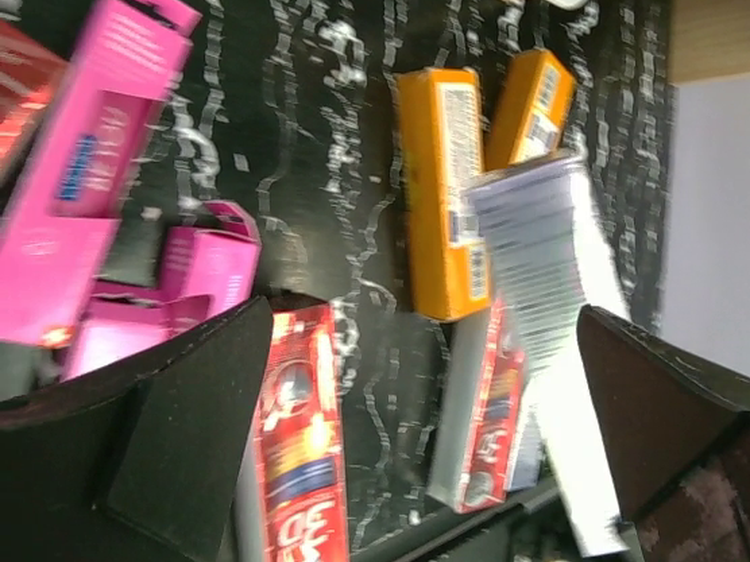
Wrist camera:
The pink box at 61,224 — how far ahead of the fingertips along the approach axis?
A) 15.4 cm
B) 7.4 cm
B) 7.4 cm
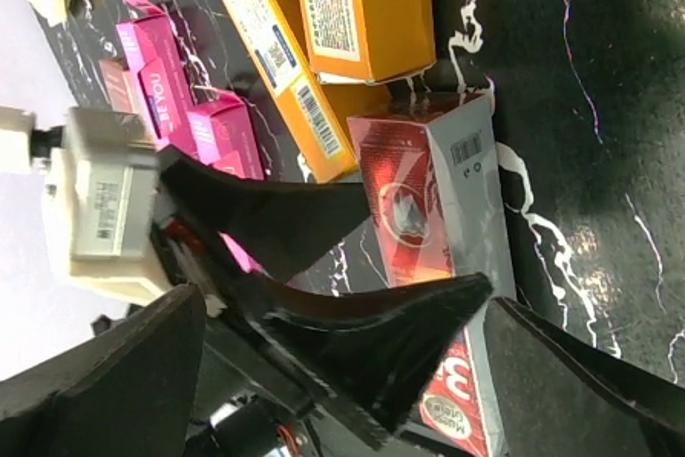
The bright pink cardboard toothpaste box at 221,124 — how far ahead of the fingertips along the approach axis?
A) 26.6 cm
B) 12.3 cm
A) 26.6 cm
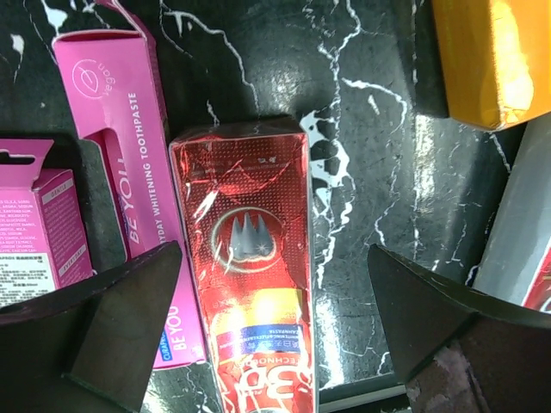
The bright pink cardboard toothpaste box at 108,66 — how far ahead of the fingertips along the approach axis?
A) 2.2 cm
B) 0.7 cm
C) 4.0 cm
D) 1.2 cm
C) 4.0 cm
